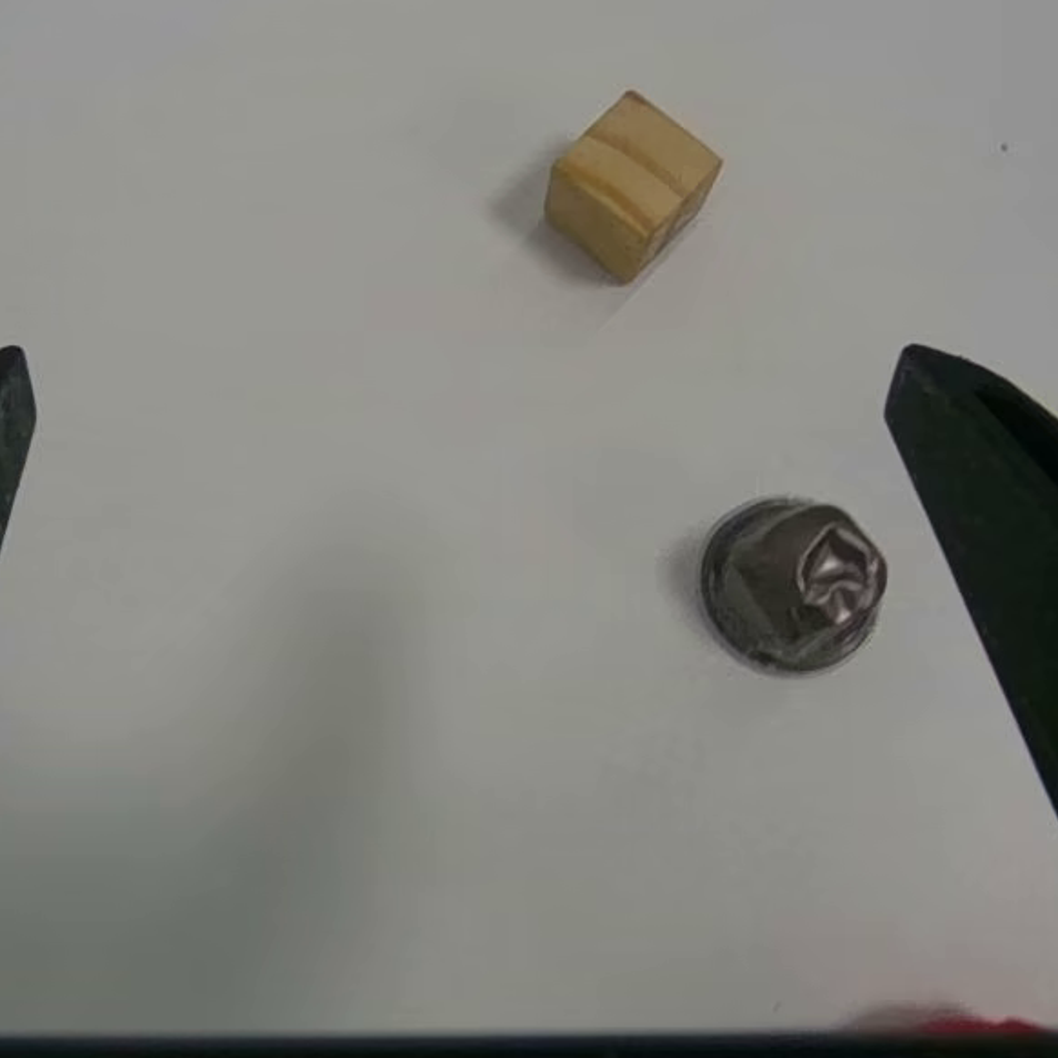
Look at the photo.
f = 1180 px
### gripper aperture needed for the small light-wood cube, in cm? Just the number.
2.7

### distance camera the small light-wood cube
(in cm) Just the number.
23.7

